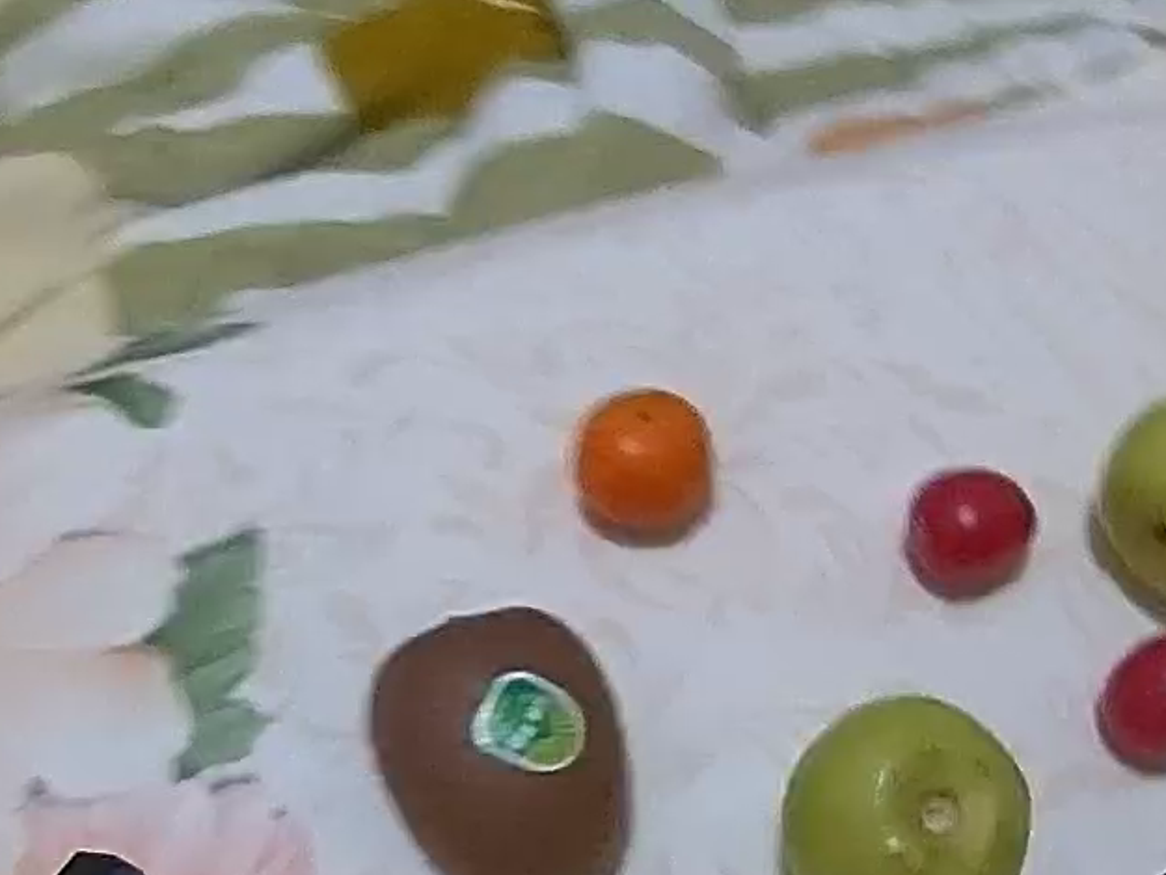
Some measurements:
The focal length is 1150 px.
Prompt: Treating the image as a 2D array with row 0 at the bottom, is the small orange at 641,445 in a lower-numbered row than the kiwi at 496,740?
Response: no

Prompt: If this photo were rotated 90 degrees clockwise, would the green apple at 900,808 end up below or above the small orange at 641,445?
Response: below

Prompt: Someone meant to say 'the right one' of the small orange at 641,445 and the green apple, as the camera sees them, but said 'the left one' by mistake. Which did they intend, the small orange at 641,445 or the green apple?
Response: the green apple

